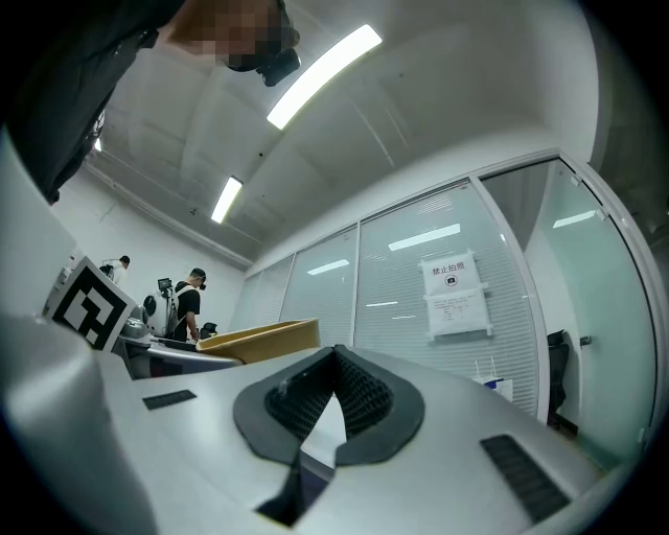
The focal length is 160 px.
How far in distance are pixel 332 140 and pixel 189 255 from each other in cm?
357.5

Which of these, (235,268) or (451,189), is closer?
(451,189)

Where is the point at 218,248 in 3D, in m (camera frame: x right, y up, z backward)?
(-2.508, 0.452, -2.962)

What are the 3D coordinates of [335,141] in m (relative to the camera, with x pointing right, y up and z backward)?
(-0.004, 1.782, -1.865)

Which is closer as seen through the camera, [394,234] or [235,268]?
[394,234]

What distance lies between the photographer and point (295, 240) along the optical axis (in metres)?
2.378

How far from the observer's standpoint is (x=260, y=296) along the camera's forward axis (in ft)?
7.927

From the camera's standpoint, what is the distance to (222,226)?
3307 millimetres

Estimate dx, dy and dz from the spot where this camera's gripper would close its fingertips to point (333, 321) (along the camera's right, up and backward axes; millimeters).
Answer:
(-4, -365, -1123)

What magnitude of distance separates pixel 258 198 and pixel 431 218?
10.026ft

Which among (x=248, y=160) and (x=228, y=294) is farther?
(x=228, y=294)

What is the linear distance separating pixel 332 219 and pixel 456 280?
151.6 centimetres

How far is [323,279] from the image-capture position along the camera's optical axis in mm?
1543

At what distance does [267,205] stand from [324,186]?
1304 millimetres

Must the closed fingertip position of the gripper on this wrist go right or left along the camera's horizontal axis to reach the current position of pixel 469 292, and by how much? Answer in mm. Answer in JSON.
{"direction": "right", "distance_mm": 725}

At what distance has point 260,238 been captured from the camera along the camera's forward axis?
3.773 meters

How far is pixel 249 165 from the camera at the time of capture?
2293mm

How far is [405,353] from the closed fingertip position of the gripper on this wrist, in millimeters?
899

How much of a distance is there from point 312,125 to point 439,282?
2.372m

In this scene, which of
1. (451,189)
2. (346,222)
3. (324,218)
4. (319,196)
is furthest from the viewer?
(319,196)

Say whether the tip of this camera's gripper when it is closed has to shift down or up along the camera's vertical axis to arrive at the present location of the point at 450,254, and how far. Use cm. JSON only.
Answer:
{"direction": "up", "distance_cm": 14.3}

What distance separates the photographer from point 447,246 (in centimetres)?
88.3

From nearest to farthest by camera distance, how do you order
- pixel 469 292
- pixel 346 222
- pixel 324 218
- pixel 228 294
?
pixel 469 292
pixel 346 222
pixel 324 218
pixel 228 294

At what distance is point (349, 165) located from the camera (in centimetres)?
215.7

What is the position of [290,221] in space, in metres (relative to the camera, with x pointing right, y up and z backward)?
(-0.895, 0.953, -3.001)

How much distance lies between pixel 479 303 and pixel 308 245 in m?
1.823

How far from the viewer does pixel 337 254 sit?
1.577m
